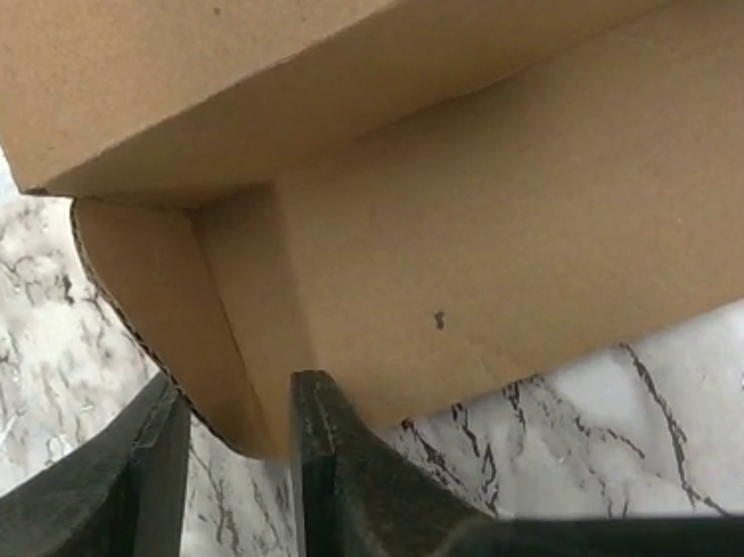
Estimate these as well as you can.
[request] Sharing only one half of the picture, right or left, which half would mostly show the box seen at (207, 2)?
[reply] Left
[request] If you kept only the pixel columns with index above width / 2, would the part of the box seen at (207, 2) still be visible?
[reply] No
